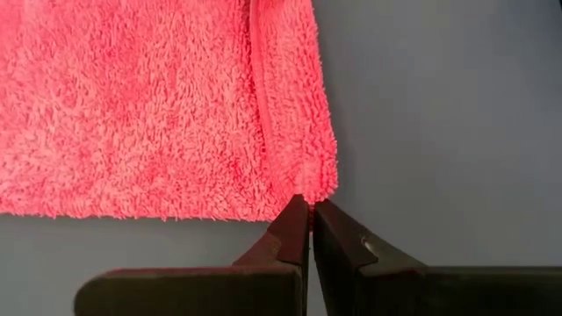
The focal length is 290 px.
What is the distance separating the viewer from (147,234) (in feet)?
0.451

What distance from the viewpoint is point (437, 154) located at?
0.133 meters

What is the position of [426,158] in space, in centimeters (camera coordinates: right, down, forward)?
(6.7, -0.1, 13.3)

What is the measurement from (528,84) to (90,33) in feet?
0.729

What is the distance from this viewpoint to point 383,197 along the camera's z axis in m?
0.131

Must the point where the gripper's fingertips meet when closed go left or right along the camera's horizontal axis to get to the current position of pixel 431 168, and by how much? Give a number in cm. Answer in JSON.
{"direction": "right", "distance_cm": 5.9}

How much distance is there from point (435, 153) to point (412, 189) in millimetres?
21

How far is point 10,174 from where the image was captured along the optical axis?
0.138 metres

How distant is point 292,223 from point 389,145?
0.078 metres

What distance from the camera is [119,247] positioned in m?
0.138

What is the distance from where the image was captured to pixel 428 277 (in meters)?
0.035

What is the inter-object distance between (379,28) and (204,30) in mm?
91

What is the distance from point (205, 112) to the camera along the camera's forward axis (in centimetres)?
13.6

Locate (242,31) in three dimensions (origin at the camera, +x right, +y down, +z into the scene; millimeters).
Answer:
(-20, -64, 140)

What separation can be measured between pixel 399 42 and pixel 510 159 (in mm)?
77

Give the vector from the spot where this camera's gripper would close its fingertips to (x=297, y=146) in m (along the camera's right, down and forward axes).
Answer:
(-0.004, -0.025, 0.010)

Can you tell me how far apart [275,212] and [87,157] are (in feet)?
0.320

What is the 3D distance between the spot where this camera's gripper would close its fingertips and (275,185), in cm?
2.2

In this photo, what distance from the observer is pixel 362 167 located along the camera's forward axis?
5.31 inches

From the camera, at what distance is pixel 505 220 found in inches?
4.88

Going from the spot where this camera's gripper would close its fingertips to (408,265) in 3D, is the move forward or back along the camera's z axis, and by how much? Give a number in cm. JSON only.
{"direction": "back", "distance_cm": 5.2}

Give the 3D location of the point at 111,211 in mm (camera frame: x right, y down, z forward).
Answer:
(-82, 24, 135)
